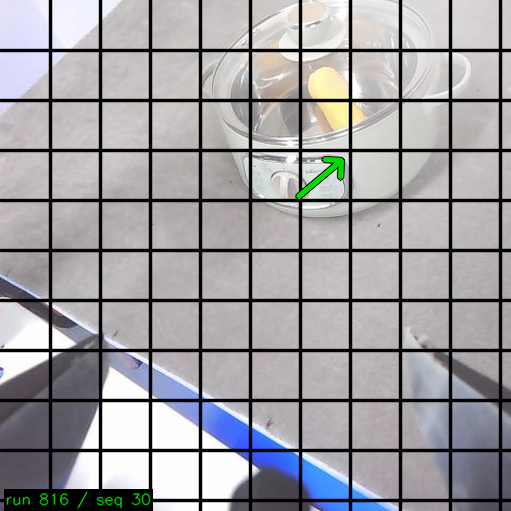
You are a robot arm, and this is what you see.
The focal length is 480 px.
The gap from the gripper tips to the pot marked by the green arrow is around 36 cm.
